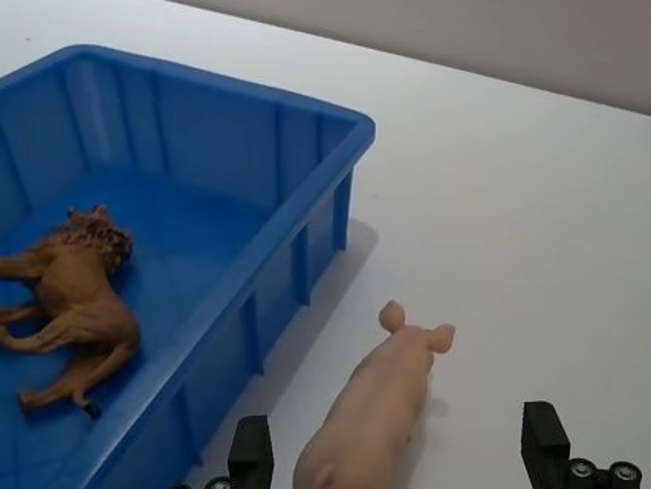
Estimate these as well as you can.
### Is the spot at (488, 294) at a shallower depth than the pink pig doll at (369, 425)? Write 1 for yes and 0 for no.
0

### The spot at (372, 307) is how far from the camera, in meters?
0.300 meters

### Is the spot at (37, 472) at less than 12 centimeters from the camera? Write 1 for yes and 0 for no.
0

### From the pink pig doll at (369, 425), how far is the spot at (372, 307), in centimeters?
11.3 centimeters

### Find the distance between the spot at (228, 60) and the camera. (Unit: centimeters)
51.2 centimeters

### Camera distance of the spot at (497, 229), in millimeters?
354 millimeters

